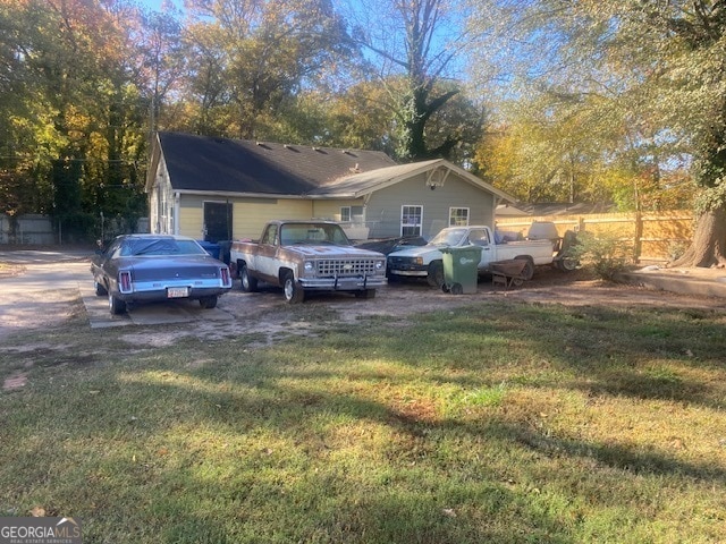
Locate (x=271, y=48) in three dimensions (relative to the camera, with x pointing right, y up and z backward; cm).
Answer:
(-616, 1511, -3597)

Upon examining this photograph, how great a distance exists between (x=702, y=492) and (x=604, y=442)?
2.56ft

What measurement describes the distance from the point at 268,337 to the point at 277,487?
4.51 metres

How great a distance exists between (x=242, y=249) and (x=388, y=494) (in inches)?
421

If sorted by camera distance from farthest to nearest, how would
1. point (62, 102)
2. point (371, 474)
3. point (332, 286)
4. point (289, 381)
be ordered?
point (62, 102)
point (332, 286)
point (289, 381)
point (371, 474)

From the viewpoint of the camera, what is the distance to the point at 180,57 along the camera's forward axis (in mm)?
35938

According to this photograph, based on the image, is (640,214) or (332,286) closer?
(332,286)

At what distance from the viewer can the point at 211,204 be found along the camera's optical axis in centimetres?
2017

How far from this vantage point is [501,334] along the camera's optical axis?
770 centimetres

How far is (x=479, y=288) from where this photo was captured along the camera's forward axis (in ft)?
46.2

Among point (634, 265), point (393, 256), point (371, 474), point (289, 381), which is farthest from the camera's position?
point (634, 265)

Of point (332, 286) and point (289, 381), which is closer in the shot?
point (289, 381)

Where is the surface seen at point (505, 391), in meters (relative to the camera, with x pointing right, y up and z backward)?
(1.38, -1.16, -5.18)

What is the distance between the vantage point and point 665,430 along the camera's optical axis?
438cm

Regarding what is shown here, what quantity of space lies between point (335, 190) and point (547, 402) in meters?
16.2

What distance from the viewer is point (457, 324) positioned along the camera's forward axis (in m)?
8.44

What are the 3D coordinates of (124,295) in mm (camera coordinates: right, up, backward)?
(-3859, -376, -8617)

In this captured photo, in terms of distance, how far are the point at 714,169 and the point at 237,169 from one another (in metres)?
16.4

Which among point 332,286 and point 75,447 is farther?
point 332,286

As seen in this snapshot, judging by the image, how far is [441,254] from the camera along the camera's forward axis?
44.4 feet

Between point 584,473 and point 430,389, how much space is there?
1.82m

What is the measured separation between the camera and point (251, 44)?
3550 cm

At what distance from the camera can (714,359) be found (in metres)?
6.52
